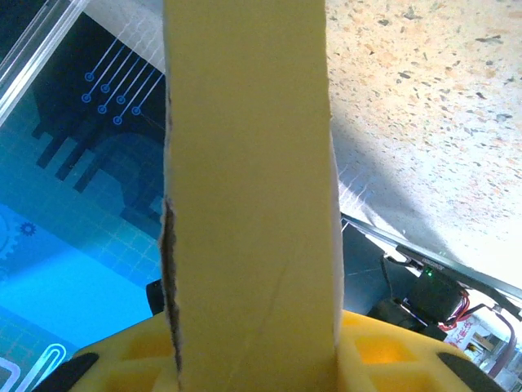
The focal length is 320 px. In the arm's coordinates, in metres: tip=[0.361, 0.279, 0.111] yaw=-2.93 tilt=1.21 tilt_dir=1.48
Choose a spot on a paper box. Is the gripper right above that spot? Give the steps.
Paper box: at (249, 204)
Where the gripper would land: (479, 46)
Error right in the picture ≈ -0.024 m
Error up in the picture ≈ 0.037 m (measured parallel to the ground, though from here the point appears below the landing spot)
Picture right, in the arm's axes = (cos(yaw), sin(yaw)) = (cos(-2.93), sin(-2.93)) = (-0.978, -0.210)
Picture up, in the arm's axes = (-sin(yaw), cos(yaw)) = (0.210, -0.978)
Move = error right × picture right + error up × picture up = -0.024 × (-0.978, -0.210) + 0.037 × (0.210, -0.978) = (0.031, -0.031) m
Goal = tip + move = (0.361, 0.279) + (0.031, -0.031) = (0.392, 0.248) m
Length of the move = √(0.031² + (-0.031)²) = 0.044 m
Lined up (within 0.02 m)? 0.044 ≥ 0.02, so no
